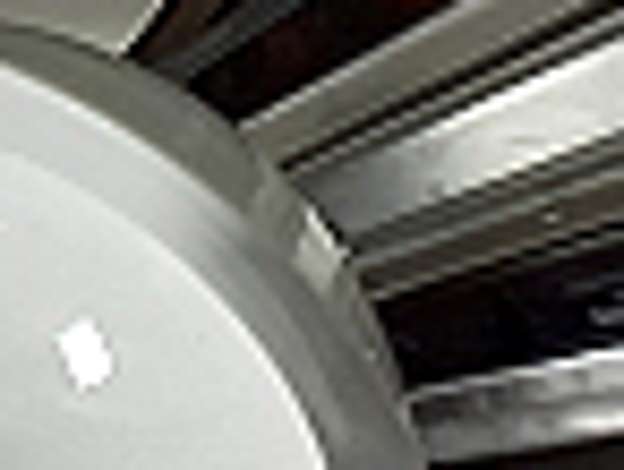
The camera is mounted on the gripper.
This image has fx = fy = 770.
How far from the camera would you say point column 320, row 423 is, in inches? 4in.
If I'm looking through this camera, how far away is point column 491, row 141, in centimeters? 26cm.
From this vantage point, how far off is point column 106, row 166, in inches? 4in.
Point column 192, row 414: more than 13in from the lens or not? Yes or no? No.
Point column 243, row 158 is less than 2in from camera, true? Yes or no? No.
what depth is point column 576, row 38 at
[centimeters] 24cm.
